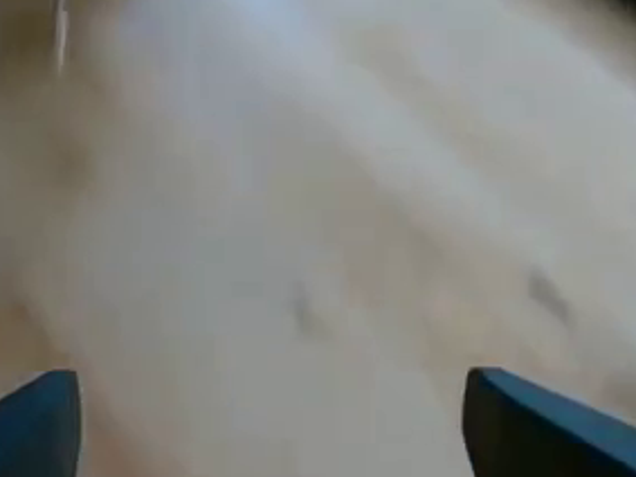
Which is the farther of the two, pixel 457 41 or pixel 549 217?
pixel 457 41

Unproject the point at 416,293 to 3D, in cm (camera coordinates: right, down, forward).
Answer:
(3.7, 2.1, 28.7)

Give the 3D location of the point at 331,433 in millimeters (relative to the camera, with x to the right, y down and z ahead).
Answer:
(4, 65, 244)

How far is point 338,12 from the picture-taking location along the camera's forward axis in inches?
14.79

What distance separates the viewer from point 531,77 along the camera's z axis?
384 mm

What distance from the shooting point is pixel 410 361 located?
0.27 metres

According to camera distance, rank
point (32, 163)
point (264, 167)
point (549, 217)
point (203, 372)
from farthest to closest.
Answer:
point (549, 217)
point (264, 167)
point (32, 163)
point (203, 372)

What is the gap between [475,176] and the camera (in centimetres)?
33.3

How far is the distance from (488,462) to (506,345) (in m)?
0.19

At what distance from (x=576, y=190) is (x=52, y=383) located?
29.4cm

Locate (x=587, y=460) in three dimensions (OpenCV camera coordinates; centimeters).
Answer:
(2.8, 2.3, 8.0)

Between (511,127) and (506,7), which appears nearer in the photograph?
(511,127)

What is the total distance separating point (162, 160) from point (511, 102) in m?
0.17

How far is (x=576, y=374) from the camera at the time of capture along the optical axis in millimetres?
286

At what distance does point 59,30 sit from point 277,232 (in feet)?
0.46

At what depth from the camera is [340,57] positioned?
13.99 inches

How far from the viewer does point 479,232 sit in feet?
1.03

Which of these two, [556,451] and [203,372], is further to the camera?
[203,372]

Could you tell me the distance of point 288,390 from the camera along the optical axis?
0.814 ft

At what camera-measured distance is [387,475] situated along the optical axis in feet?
0.79

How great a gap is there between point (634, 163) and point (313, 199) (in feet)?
0.54

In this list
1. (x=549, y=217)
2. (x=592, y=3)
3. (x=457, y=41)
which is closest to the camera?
(x=549, y=217)

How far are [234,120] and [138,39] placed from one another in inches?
2.44
